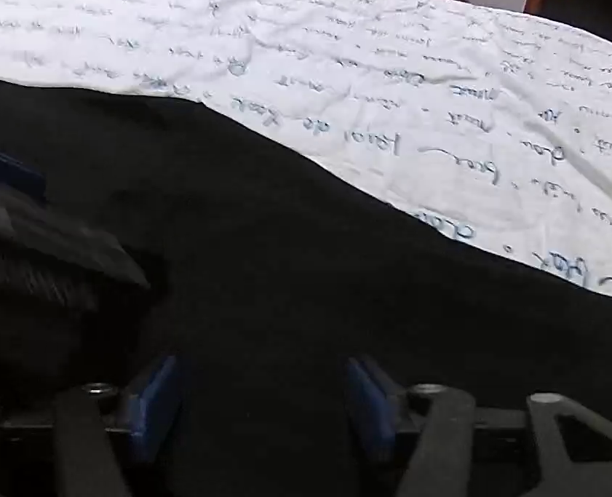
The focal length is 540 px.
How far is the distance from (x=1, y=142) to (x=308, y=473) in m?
0.240

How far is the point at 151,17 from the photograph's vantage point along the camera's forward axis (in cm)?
46.9

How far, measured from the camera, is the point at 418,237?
240mm

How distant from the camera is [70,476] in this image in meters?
0.063

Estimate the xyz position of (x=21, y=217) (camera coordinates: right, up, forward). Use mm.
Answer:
(-73, 8, 126)

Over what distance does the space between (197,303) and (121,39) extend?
0.314 metres

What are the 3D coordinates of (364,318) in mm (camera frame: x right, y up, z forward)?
(22, -26, 200)

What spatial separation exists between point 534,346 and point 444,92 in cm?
25.8

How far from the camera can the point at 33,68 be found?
35.0 cm

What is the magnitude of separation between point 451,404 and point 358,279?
0.407 ft

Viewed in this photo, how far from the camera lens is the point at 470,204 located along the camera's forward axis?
0.278m

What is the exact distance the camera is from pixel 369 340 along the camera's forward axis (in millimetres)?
193

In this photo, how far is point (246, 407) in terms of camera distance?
165 mm

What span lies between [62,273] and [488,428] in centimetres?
10.9

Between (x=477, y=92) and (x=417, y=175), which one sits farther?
(x=477, y=92)

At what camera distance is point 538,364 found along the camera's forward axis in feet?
0.630

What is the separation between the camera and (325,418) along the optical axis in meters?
0.165

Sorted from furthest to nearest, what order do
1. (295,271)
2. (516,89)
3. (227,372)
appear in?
(516,89) > (295,271) > (227,372)

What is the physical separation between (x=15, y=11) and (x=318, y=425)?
1.715 feet

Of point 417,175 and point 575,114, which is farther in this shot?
point 575,114

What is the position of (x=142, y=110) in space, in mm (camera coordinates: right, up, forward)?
(-91, 78, 288)

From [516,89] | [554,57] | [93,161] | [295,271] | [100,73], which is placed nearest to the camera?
[295,271]
